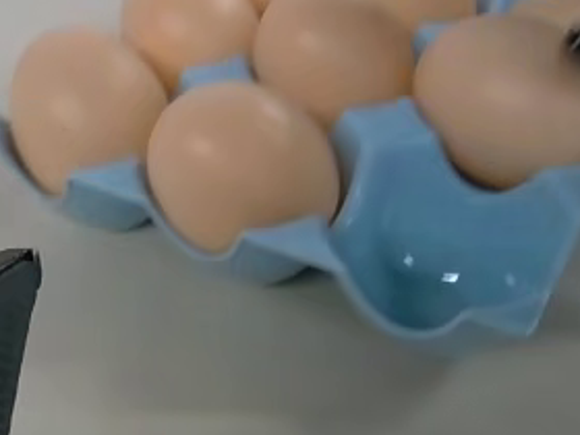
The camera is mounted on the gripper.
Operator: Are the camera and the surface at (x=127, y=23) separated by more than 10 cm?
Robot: yes
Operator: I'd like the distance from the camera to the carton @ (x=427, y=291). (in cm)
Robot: 16.5 cm
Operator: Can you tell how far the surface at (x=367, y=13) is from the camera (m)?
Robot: 0.184 m
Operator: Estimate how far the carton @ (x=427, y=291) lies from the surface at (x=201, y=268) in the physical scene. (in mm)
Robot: 50 mm
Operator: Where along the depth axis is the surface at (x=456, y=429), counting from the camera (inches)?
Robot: 5.7 in
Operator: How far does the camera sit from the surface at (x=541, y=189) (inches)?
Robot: 6.2 in
